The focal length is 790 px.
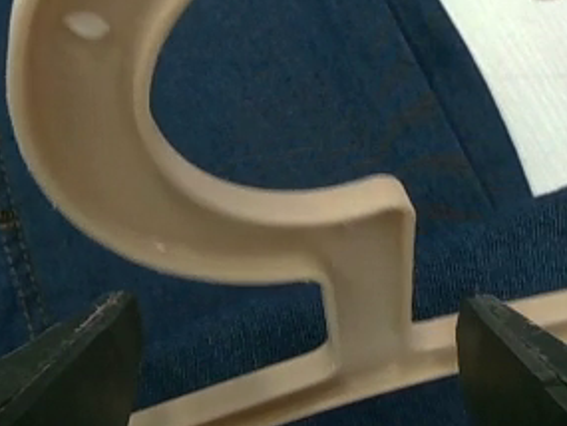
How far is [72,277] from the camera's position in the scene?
0.31 m

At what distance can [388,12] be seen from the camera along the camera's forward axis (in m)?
0.32

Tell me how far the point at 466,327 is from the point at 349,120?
178 millimetres

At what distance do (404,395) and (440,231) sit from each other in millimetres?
62

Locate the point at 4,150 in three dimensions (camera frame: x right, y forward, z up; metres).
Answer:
(-0.113, 0.319, 0.025)

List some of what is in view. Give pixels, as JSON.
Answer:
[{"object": "hanger", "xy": [361, 251]}]

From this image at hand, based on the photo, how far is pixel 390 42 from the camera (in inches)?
12.22

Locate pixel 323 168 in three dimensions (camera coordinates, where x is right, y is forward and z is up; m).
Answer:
(0.016, 0.308, 0.018)

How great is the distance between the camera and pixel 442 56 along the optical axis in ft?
1.04

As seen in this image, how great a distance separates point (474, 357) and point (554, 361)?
1.29 inches

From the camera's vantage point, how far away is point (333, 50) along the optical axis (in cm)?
31.6

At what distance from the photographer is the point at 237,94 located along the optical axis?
1.048ft

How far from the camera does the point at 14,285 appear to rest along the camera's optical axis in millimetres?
309

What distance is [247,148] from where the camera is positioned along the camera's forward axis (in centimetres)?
31.4
